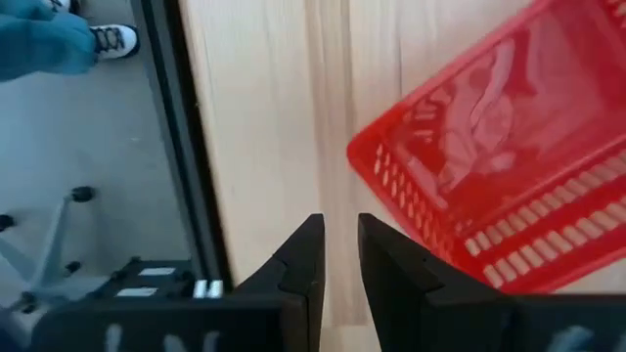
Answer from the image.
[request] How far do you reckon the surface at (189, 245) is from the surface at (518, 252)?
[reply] 8.4 in
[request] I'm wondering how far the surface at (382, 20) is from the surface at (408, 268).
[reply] 5.8 in
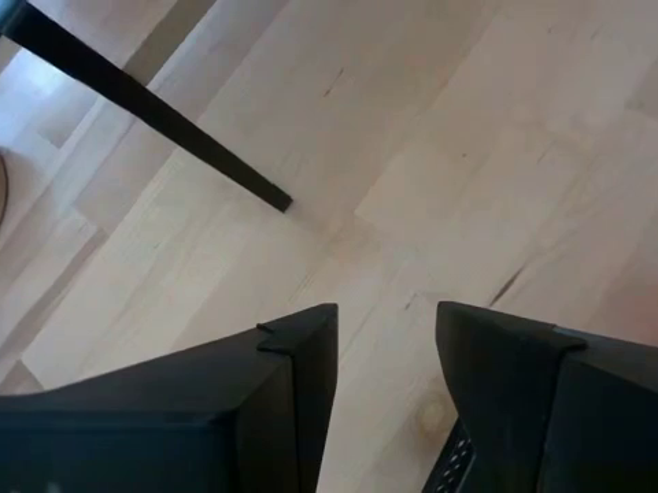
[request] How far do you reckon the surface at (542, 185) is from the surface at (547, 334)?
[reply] 8.1 in
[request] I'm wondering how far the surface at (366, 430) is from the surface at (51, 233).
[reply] 11.0 in
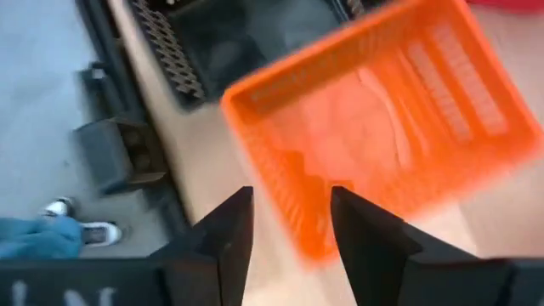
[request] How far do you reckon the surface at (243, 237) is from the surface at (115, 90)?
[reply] 7.4 in
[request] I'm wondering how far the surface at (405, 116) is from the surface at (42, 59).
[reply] 11.7 in
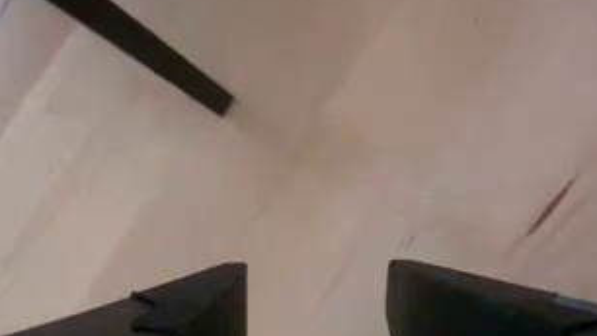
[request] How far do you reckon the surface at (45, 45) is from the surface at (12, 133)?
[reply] 2.0 in
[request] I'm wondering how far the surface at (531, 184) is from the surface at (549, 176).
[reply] 0.3 in
